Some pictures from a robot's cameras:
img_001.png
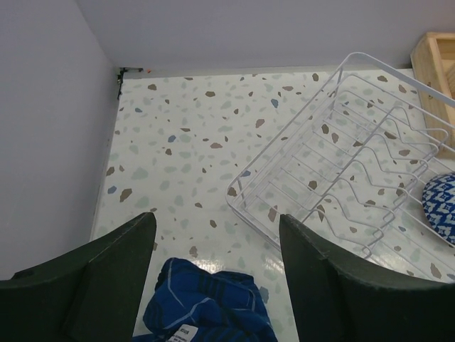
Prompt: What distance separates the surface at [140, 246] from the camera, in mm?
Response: 122

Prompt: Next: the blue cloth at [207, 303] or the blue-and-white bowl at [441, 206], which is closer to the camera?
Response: blue cloth

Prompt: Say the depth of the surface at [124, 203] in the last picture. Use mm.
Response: 444

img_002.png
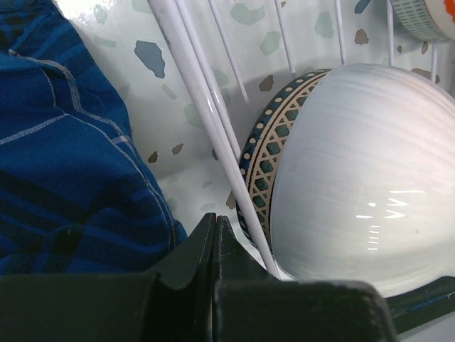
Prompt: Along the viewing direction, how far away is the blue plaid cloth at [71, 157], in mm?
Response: 94

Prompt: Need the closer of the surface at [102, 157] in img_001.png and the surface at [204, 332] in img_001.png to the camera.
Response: surface at [204, 332] in img_001.png

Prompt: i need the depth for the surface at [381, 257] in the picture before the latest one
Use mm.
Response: 397

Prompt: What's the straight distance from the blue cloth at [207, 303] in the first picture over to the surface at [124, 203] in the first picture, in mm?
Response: 241

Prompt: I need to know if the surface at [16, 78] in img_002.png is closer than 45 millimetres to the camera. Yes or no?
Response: No.

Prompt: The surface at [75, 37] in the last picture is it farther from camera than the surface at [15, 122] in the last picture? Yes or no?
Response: Yes.

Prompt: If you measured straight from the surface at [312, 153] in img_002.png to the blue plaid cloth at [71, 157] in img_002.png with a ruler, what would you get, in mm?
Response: 87

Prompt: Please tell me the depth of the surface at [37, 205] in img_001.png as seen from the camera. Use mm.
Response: 346

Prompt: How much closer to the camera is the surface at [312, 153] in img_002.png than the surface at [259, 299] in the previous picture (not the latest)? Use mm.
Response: 230

